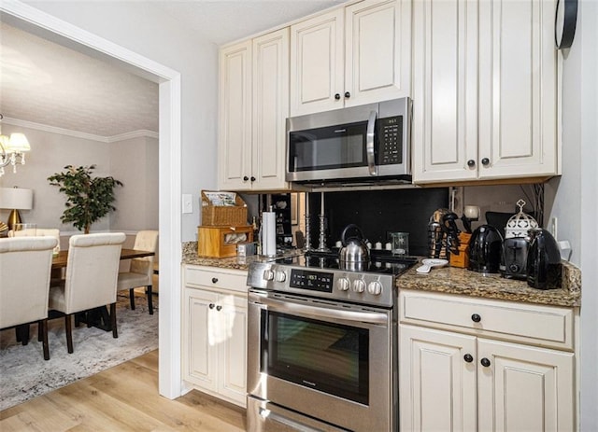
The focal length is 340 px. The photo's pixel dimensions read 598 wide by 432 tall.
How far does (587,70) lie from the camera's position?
3.85 feet

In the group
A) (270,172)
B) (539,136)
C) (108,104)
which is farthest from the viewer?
(108,104)

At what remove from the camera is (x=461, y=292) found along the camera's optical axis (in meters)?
1.39

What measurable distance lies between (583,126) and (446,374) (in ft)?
3.54

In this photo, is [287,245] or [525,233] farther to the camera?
[287,245]

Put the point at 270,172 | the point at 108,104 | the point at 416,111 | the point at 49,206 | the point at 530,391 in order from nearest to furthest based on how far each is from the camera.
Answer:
the point at 530,391
the point at 416,111
the point at 270,172
the point at 108,104
the point at 49,206

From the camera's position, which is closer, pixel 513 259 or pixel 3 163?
pixel 513 259

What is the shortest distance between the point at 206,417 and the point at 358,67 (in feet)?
7.34

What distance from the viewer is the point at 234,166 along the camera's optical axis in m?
2.45

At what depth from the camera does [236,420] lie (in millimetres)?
1996

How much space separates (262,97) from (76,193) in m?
4.40

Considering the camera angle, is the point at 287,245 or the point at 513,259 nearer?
the point at 513,259

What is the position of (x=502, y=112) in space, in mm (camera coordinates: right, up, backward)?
(949, 484, -1589)

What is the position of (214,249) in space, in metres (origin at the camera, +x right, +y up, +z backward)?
(-0.55, -0.22, -2.23)

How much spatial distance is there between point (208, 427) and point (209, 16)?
8.11 feet

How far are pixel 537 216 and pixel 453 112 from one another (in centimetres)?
75

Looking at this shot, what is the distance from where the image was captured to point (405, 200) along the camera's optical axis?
2.21 meters

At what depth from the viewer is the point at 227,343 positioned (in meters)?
2.02

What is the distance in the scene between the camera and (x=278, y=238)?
2.68 m

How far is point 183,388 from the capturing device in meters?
2.26

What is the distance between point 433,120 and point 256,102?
118cm

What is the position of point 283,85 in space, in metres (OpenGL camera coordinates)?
(-0.10, 0.86, -2.23)

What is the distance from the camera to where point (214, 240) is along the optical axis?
2.23 meters
